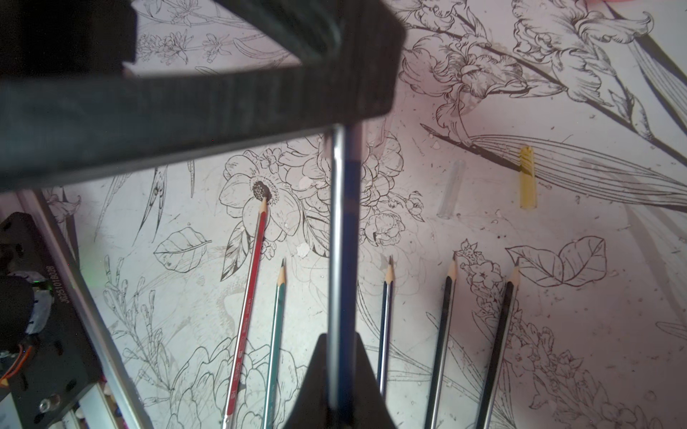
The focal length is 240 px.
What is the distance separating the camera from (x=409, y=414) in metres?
0.171

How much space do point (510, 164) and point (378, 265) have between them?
132 mm

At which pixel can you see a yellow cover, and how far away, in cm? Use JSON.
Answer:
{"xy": [527, 178], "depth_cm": 19.3}

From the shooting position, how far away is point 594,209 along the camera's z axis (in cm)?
18.1

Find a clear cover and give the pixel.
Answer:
(450, 189)

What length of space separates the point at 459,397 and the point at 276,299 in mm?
150

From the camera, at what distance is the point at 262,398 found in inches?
7.44

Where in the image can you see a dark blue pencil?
[343, 242]

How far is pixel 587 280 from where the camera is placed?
0.172 m

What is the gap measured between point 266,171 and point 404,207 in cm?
13.3

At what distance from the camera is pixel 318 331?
0.193 m

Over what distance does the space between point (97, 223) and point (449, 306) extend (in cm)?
34.5

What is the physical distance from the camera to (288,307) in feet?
0.659

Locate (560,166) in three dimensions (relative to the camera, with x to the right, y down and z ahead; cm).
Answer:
(17.7, -3.3, 19.2)

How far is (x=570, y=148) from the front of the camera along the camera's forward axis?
0.194 m

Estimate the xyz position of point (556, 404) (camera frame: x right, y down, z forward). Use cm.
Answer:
(14.5, 12.0, 16.0)

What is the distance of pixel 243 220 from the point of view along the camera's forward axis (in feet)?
0.739

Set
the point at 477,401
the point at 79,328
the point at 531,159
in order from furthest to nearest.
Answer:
the point at 79,328 → the point at 531,159 → the point at 477,401

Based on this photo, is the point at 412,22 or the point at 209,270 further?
the point at 412,22

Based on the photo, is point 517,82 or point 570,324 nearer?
point 570,324
